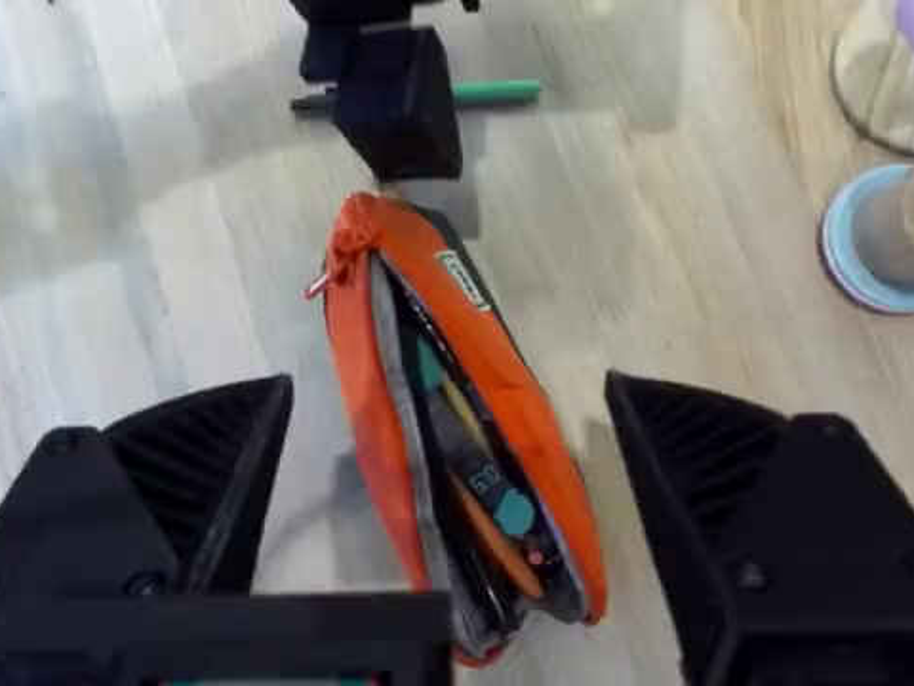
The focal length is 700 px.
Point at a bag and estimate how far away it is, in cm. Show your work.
Pixel: (473, 477)
Edges: (353, 195), (526, 608)
Span in the image = √((526 − 353)² + (608 − 195)²) = 448 px
Actual span ≈ 21.3 cm
Depth = focal length × actual span ÷ span in the image = 700 × 21.3 ÷ 448 = 33.3 cm
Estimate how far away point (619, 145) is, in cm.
40.1
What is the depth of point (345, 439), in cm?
38.7
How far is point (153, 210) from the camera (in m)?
0.411
